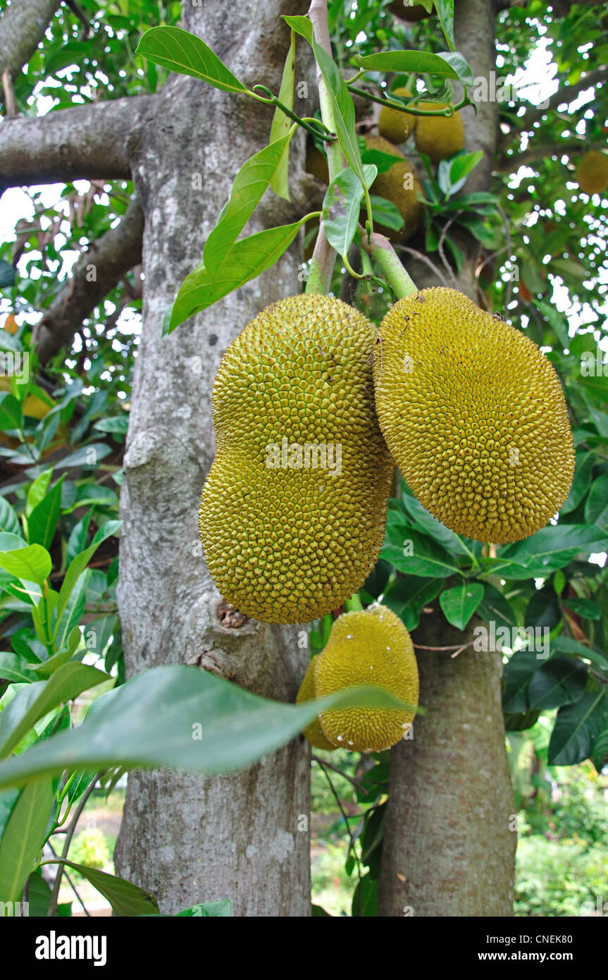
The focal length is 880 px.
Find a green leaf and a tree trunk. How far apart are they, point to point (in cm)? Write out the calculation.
Green leaf: at (284, 123), depth: about 105.5 cm
Tree trunk: at (451, 791), depth: about 140.8 cm
Offset in the image plane: about 96.1 cm
Depth offset = 140.8 - 105.5 = 35.3 cm
Total distance = sqrt(offset in the image plane^2 + depth offset^2) = sqrt(96.1^2 + 35.3^2) = 102.4 cm
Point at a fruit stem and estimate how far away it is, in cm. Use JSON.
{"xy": [389, 264], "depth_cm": 105.8}
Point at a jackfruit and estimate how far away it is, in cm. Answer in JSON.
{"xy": [296, 462], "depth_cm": 96.0}
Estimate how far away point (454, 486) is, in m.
0.90
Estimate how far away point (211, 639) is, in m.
1.11
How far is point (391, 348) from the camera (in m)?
0.96
